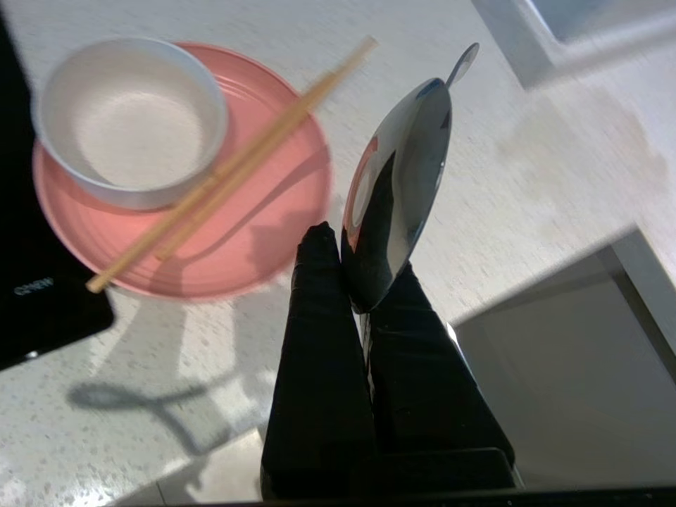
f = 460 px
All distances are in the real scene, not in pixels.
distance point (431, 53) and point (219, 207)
About 11.0 inches
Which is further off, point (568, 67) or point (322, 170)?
Point (568, 67)
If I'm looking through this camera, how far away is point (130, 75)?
About 12.9 inches
